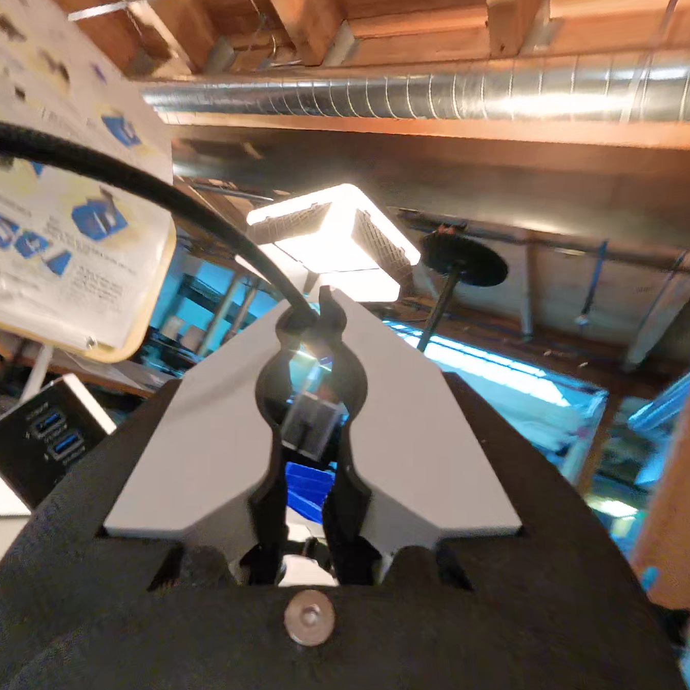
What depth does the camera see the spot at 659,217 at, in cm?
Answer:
That's 216.7 cm.
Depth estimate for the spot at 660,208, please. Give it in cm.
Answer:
Somewhere near 216.3 cm.
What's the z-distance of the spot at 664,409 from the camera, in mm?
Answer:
About 4712 mm.
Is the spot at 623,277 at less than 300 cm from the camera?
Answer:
no
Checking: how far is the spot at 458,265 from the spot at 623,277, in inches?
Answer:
Looks like 126.4 in.
